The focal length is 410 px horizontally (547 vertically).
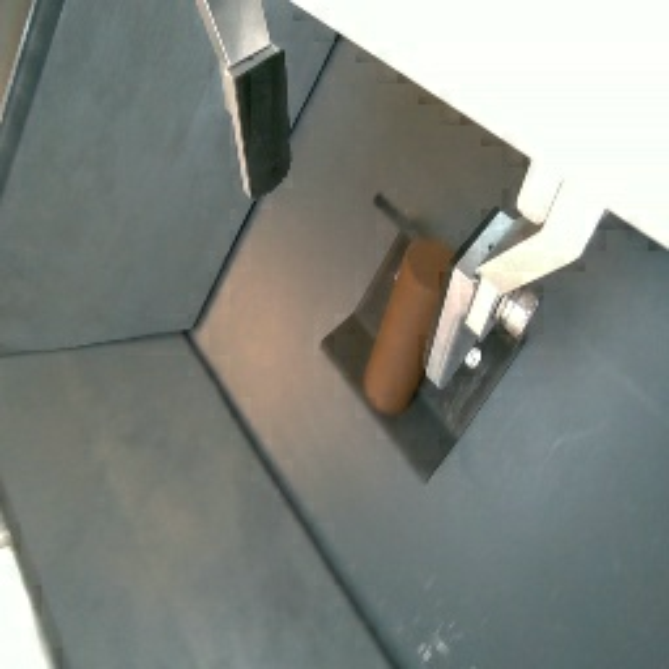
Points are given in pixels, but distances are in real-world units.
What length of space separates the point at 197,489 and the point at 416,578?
0.21m

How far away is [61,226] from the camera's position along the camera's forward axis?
1.314 ft

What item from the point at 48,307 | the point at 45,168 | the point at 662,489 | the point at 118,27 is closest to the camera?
the point at 662,489

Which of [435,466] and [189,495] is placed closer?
[435,466]

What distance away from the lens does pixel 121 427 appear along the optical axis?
0.41m

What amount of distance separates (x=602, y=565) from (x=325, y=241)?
0.29 metres

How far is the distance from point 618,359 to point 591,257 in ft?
0.18

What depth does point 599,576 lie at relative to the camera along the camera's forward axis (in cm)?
28.2

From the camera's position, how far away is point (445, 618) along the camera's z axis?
1.082 feet

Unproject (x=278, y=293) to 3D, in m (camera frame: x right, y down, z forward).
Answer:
(-0.049, -0.030, 0.411)

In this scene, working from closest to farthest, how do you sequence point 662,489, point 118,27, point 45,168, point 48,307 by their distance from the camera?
point 662,489
point 118,27
point 45,168
point 48,307

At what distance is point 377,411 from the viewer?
12.68 inches

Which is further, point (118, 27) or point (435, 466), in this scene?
point (118, 27)

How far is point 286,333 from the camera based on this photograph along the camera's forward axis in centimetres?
40.6

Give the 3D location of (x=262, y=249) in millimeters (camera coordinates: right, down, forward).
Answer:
(-66, -66, 421)

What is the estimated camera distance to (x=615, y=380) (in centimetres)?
27.9

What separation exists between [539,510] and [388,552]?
12.6cm

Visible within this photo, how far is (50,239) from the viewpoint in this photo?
0.40 m

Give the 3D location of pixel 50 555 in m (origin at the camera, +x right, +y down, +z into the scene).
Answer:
(-0.244, 0.146, 0.356)

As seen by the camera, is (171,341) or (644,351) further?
(171,341)

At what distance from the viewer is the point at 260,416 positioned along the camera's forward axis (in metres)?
0.42

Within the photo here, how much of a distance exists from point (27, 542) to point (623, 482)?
1.580 feet

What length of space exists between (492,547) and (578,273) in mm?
168
